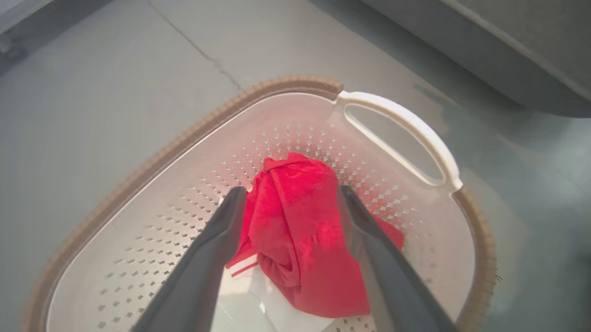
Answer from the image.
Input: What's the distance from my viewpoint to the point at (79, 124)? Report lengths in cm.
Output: approx. 33.8 cm
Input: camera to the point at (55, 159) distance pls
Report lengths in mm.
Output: approx. 318 mm
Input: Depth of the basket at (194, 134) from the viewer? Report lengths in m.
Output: approx. 0.152 m
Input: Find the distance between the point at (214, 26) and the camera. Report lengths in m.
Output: approx. 0.414 m
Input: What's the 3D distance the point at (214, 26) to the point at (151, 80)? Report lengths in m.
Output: approx. 0.153 m
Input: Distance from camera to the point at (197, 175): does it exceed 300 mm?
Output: no
